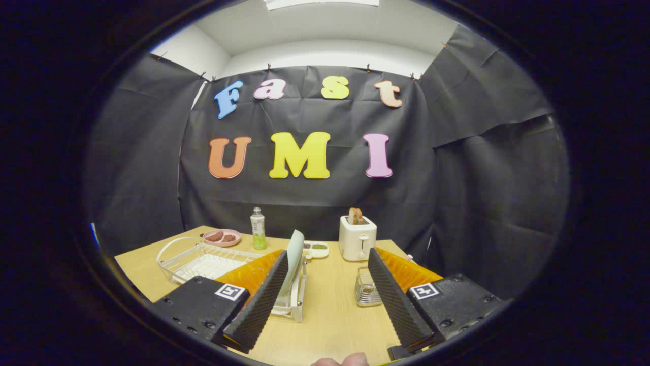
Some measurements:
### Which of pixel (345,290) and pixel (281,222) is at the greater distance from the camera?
pixel (281,222)

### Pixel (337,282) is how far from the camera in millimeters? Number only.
418

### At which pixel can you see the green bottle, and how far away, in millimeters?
(257,229), 629 millimeters

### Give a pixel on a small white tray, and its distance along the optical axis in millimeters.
(316,248), 685 millimeters

